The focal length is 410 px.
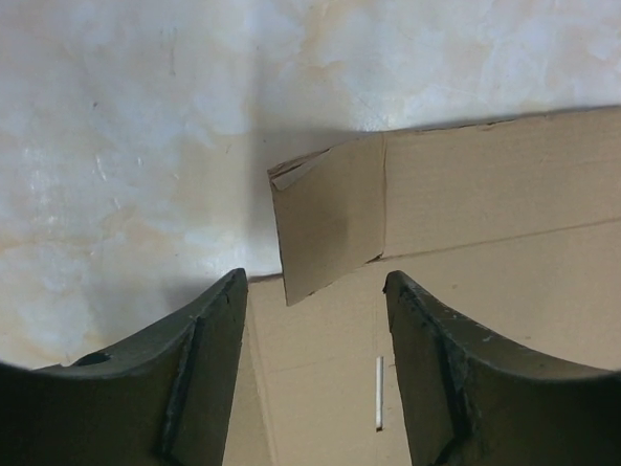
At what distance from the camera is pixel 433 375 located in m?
0.091

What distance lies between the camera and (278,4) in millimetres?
143

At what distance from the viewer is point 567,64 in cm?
17.3

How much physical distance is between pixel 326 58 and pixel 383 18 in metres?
0.026

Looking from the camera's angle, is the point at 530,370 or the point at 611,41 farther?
the point at 611,41

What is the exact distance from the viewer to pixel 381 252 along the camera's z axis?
191mm

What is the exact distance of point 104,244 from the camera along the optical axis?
6.53 inches

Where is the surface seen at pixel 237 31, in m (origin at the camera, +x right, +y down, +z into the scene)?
(-0.026, -0.071, 0.144)

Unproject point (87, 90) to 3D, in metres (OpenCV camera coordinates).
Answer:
(-0.078, -0.050, 0.142)

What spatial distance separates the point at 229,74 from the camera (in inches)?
5.87

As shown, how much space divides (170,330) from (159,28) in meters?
0.104

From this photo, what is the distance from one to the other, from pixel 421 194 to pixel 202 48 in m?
0.109

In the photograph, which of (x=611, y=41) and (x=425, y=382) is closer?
(x=425, y=382)

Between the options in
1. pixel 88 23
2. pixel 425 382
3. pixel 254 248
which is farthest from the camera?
pixel 254 248

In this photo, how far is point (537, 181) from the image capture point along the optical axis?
0.196 metres

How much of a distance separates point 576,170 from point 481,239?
0.058m

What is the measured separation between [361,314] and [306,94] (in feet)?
0.362

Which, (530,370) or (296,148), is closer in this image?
(530,370)

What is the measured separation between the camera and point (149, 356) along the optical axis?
76mm

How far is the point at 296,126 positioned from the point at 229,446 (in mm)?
178

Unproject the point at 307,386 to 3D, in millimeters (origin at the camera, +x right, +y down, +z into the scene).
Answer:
(-2, 83, 220)

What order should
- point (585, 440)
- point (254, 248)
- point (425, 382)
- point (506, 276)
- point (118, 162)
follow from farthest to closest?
point (506, 276)
point (254, 248)
point (118, 162)
point (425, 382)
point (585, 440)

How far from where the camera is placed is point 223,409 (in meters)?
0.116
